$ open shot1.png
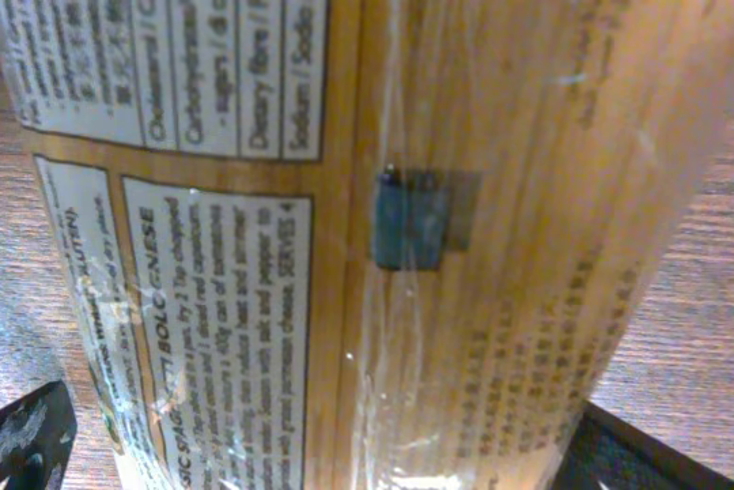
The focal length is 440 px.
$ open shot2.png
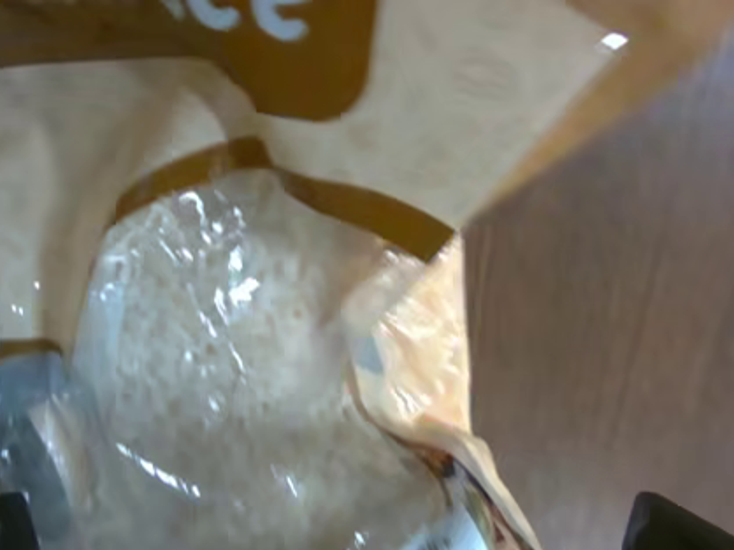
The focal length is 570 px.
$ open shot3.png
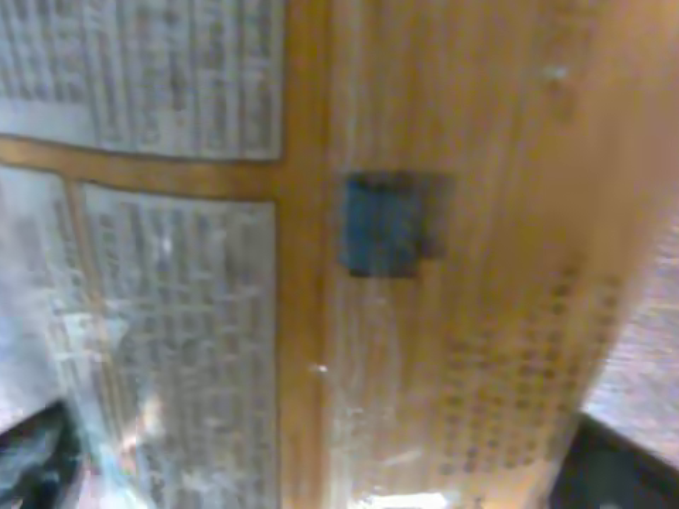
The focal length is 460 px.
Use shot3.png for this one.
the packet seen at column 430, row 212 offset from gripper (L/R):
right by 1.0 centimetres
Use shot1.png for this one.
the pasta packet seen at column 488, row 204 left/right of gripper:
right
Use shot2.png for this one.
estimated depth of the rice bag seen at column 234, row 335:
10.6 centimetres
